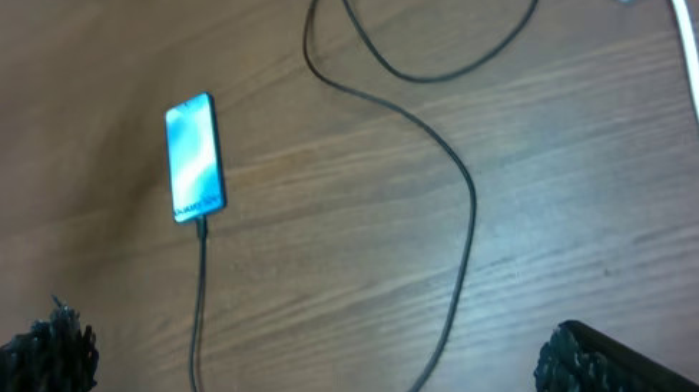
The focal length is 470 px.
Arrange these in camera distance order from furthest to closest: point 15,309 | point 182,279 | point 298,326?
point 15,309, point 182,279, point 298,326

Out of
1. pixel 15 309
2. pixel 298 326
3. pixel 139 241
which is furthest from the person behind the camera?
pixel 15 309

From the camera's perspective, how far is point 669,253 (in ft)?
1.206

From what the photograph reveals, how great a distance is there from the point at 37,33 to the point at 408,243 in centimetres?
77.4

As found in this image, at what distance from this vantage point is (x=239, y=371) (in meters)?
0.491

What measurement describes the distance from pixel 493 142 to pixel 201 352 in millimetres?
380

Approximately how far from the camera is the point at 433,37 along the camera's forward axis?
0.482 meters

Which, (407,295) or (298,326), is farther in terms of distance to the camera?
(298,326)

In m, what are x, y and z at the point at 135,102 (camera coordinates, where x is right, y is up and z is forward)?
(-0.306, 0.134, 0.644)

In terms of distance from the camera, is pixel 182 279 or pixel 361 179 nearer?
pixel 361 179

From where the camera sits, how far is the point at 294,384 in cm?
46.5

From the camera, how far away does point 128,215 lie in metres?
0.602

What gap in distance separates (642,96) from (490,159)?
5.20 inches

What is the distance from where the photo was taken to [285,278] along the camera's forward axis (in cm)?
49.2

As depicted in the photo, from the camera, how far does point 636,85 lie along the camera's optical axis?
399 millimetres

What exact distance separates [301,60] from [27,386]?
0.507 m

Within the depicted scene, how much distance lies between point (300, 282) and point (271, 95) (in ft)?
0.737

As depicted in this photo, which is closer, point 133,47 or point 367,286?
point 367,286

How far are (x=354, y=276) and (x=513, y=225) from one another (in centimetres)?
15.6

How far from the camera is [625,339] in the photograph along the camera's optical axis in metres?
0.368

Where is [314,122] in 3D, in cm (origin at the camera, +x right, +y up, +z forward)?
(-4.0, 8.3, 51.8)

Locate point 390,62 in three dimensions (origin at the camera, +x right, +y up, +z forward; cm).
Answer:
(4.4, 14.4, 49.6)

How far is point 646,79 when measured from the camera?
15.62 inches
